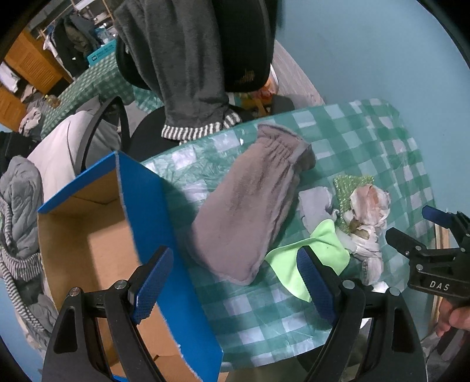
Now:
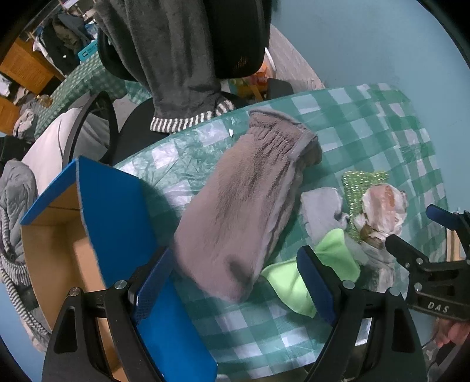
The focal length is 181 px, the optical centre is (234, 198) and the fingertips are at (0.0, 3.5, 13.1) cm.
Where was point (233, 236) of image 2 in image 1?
[243, 226]
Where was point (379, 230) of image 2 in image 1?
[365, 223]
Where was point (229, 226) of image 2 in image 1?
[240, 217]
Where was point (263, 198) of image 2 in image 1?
[268, 193]
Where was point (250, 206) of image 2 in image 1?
[257, 200]
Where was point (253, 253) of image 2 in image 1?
[259, 240]
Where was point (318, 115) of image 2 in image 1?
[314, 129]
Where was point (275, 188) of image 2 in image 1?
[278, 186]
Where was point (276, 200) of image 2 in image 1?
[279, 196]
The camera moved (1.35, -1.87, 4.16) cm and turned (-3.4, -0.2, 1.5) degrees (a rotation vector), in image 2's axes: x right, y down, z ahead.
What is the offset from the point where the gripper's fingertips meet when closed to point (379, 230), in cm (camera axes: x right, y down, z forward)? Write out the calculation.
In image 1: (365, 223)
Lens distortion: too large to triangulate
Estimated depth ≈ 15.5 cm
Right of the camera ≈ 16.6 cm
Down from the camera ≈ 3.7 cm
From the fingertips = (right, down, depth) - fingertips = (16.6, 3.7, 15.5) - (0.0, 3.5, 13.1) = (16.6, 0.2, 2.4) cm
Between the fingers? no
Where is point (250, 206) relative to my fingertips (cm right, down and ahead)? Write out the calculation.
In image 1: (257, 200)
Lens distortion: small
Without the rotation = (257, 200) rotated by (3.4, 0.2, -1.5) degrees = (258, 189)
Shift in y = 189 - 206 = -17 px
Pixels from centre = 189 - 198 = -9 px
Depth = (focal length * move down - pixels from centre * move ahead) / shift = (181 * (-1.87) - (-9) * 4.16) / (-17) = (-338.47 - (-37.44)) / (-17) = -301.03 / (-17) = 17.7 cm
Right of the camera = (x - centre x) * depth / focal length = (250 - 234) * 17.7 / 181 = 1.6 cm
Down from the camera = (y - centre y) * depth / focal length = (206 - 198) * 17.7 / 181 = 0.8 cm
From the fingertips = (right, down, depth) - fingertips = (1.6, 0.8, 17.7) - (0.0, 3.5, 13.1) = (1.6, -2.7, 4.6) cm
Between the fingers? no
